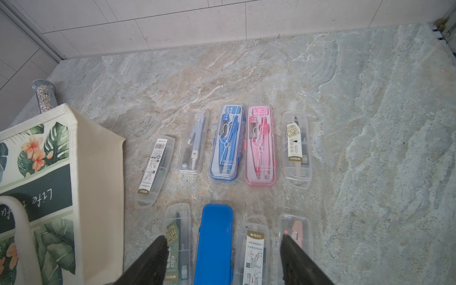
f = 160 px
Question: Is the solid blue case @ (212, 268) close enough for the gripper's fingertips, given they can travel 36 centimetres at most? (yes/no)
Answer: yes

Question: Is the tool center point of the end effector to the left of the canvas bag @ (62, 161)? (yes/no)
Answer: no

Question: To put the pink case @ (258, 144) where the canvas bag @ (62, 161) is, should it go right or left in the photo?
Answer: left

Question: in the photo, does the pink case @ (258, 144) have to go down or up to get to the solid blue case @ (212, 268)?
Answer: down

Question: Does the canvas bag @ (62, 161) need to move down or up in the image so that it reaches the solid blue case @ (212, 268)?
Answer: down

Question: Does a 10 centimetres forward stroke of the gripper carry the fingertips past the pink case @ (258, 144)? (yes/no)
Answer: no

